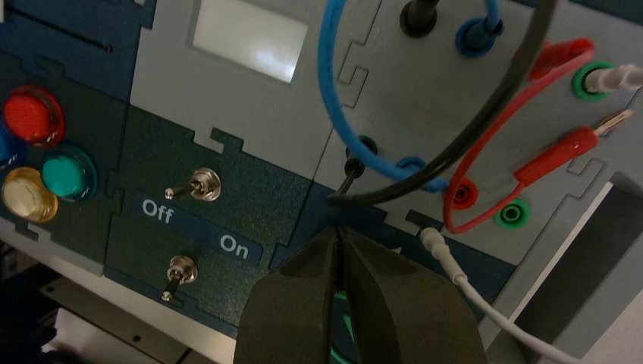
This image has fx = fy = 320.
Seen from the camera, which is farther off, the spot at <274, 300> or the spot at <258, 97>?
The spot at <258, 97>.
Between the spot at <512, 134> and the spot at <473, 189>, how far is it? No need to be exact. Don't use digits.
Three centimetres.
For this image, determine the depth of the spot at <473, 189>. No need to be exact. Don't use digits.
Thirteen centimetres.
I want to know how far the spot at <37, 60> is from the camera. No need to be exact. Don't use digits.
Sixteen centimetres.
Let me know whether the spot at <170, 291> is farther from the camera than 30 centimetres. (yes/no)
No.
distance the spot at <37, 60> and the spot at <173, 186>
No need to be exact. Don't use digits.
Nine centimetres.
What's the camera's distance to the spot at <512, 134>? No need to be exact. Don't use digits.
Thirteen centimetres.
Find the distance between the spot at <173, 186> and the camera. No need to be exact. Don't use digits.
Seventeen centimetres.
